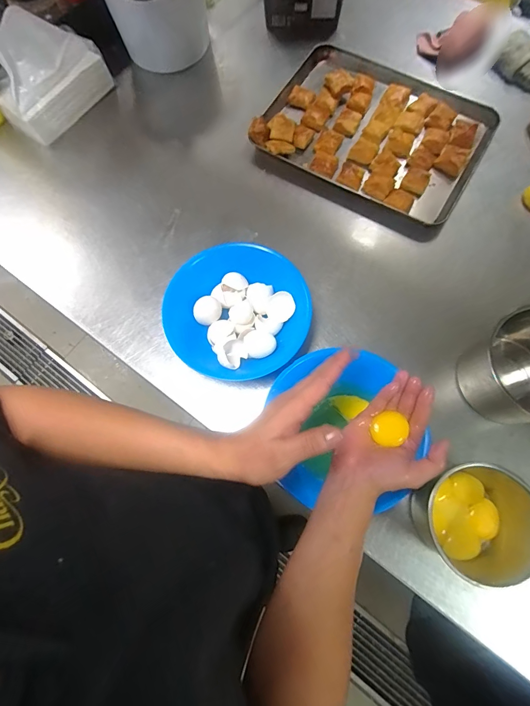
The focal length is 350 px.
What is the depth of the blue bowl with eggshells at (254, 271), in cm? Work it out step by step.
Edges: (161, 311), (313, 311)
Physical size ≈ 23.6 cm
Size in the image = 313 − 161 = 152 px
Distance from the camera = focal length × physical size / size in the image = 350 × 23.6 / 152 = 54.3 cm
